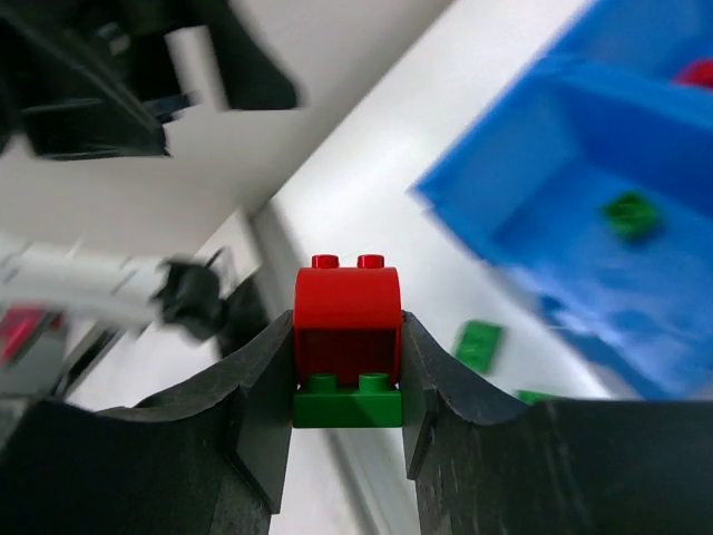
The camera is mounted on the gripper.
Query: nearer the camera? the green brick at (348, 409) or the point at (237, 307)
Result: the green brick at (348, 409)
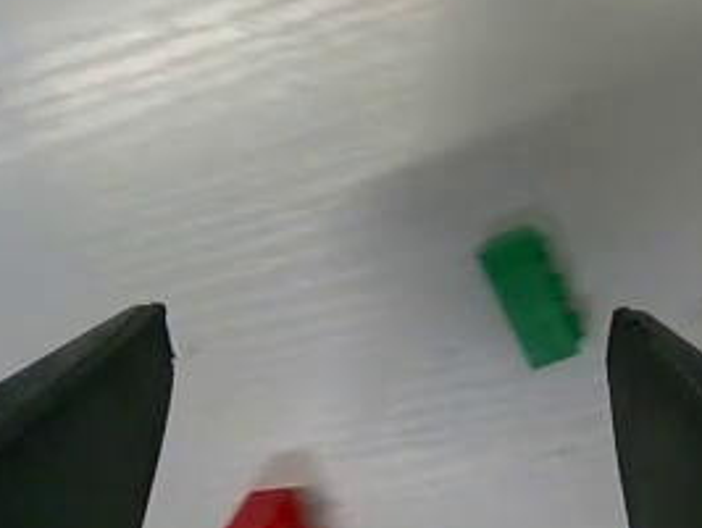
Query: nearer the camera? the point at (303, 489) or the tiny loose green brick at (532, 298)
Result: the tiny loose green brick at (532, 298)
